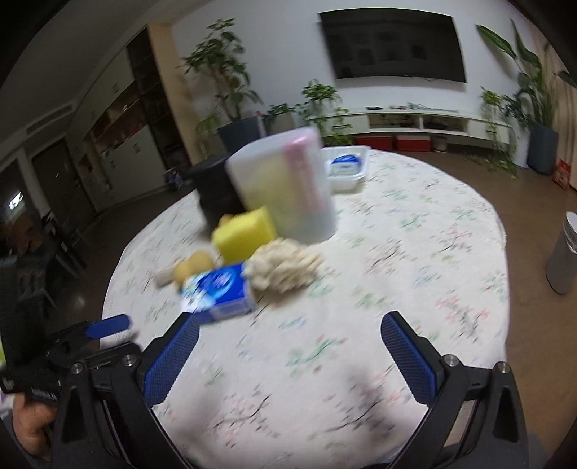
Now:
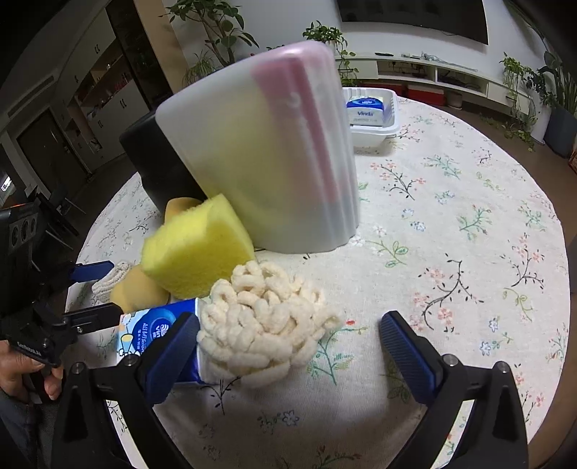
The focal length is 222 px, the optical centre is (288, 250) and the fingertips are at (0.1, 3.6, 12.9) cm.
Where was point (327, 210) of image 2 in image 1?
[316, 217]
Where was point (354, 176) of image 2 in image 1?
[330, 202]
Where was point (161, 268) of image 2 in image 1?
[226, 243]
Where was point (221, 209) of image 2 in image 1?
[264, 213]
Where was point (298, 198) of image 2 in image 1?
[301, 210]
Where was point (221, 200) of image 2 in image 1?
[264, 208]
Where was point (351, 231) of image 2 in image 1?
[329, 231]
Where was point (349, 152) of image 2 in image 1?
[326, 189]
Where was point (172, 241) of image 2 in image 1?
[234, 228]
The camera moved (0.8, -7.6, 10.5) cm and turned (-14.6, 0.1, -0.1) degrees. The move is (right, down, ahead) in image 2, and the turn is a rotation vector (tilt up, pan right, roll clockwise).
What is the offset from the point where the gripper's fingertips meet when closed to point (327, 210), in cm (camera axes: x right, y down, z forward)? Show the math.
Match in image 1: (316, 217)
Lens distortion: small
Corrected for the turn = (316, 217) rotated by (14.6, -0.1, 0.1) degrees = (318, 156)
Shift in y = 156 - 210 = -54 px
Pixels from centre = 156 - 250 = -94 px
Depth = (focal length * move down - pixels from centre * move ahead) / shift = (222 * (-7.6) - (-94) * 10.5) / (-54) = (-1687.2 - (-987)) / (-54) = -700.2 / (-54) = 13.0 cm
Right of the camera = (x - centre x) * depth / focal length = (327 - 288) * 13.0 / 222 = 2.3 cm
Down from the camera = (y - centre y) * depth / focal length = (210 - 250) * 13.0 / 222 = -2.3 cm
Offset = (right, down, depth) - fingertips = (2.3, -2.3, 13.0) - (0.1, 3.6, 12.9) = (2.2, -5.9, 0.1) cm
Between the fingers? no
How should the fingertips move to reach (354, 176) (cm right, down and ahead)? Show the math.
Match in image 1: (330, 202)
Lens distortion: small
Corrected for the turn = (330, 202) rotated by (14.6, -0.1, 0.1) degrees = (334, 138)
Shift in y = 138 - 176 = -38 px
Pixels from centre = 138 - 250 = -112 px
Depth = (focal length * move down - pixels from centre * move ahead) / shift = (222 * (-7.6) - (-112) * 10.5) / (-38) = (-1687.2 - (-1176)) / (-38) = -511.2 / (-38) = 13.5 cm
Right of the camera: about 4.2 cm
Down from the camera: about -4.9 cm
Offset = (right, down, depth) - fingertips = (4.2, -4.9, 13.5) - (0.1, 3.6, 12.9) = (4.1, -8.5, 0.6) cm
Between the fingers? no
